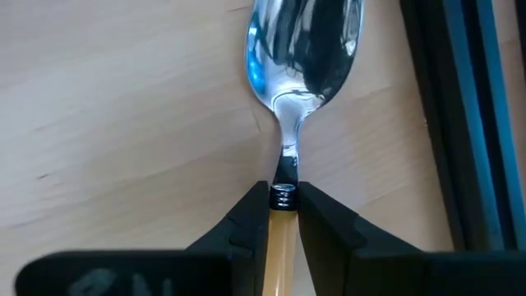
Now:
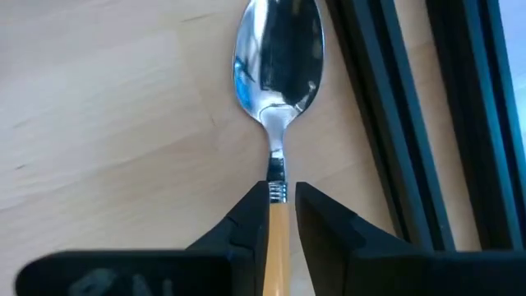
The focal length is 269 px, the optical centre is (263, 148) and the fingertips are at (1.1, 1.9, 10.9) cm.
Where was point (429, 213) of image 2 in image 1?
[506, 234]
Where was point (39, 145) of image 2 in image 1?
[61, 152]
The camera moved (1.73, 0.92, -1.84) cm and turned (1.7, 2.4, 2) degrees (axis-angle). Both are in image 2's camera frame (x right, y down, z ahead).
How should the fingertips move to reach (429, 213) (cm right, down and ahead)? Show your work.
In image 1: (506, 234)
Lens distortion: small
Without the rotation = (506, 234) rotated by (-1.7, -2.4, -2) degrees = (491, 231)
Disparity in x = 491 - 429 = 62 px
Pixels from centre = 491 - 263 = 228 px
Depth = (focal length * move right - pixels from centre * move ahead) / disparity = (269 * 1.73 - 228 * (-1.84)) / 62 = (465.37 - (-419.52)) / 62 = 884.89 / 62 = 14.3 cm
Right of the camera: about 9.0 cm
Down from the camera: about 3.5 cm
Offset = (right, down, depth) - fingertips = (9.0, 3.5, 14.3) - (1.1, 1.9, 10.9) = (7.9, 1.6, 3.4) cm
Between the fingers? no
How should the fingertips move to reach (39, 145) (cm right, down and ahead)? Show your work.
In image 1: (61, 152)
Lens distortion: small
Without the rotation = (61, 152) rotated by (-1.7, -2.4, -2) degrees = (43, 168)
Disparity in y = 168 - 145 = 23 px
Pixels from centre = 168 - 148 = 20 px
Depth = (focal length * move down - pixels from centre * move ahead) / disparity = (269 * 0.92 - 20 * (-1.84)) / 23 = (247.48 - (-36.8)) / 23 = 284.28 / 23 = 12.4 cm
Right of the camera: about -10.5 cm
Down from the camera: about -0.1 cm
Offset = (right, down, depth) - fingertips = (-10.5, -0.1, 12.4) - (1.1, 1.9, 10.9) = (-11.6, -2.0, 1.5) cm
Between the fingers? no
